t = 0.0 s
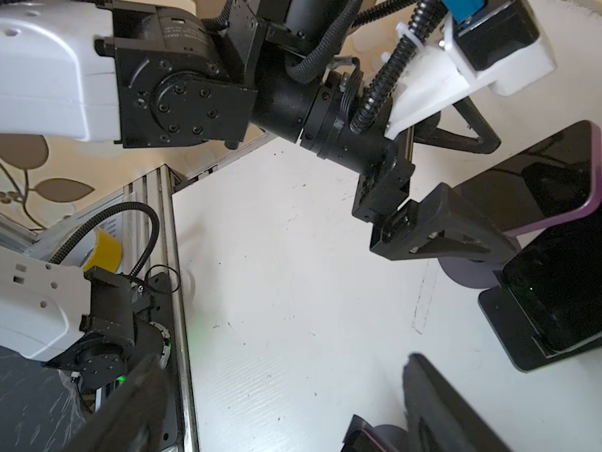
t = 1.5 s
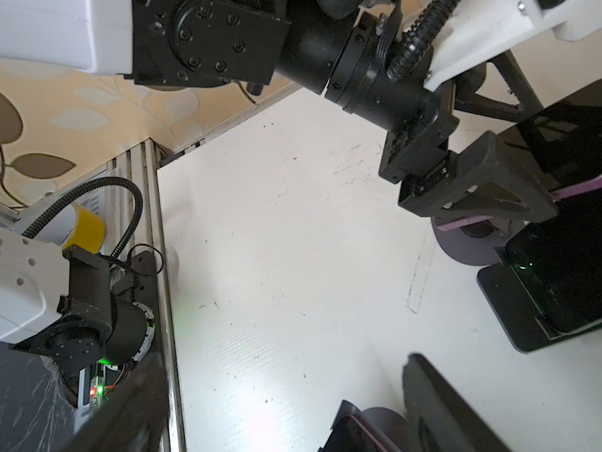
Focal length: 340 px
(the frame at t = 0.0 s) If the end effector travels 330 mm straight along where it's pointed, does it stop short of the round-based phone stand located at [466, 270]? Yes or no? No
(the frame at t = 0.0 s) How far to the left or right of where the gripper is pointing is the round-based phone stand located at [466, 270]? 192 mm right to line up with the round-based phone stand located at [466, 270].
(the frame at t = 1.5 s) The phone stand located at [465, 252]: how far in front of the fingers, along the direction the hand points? The phone stand located at [465, 252] is 209 mm ahead.
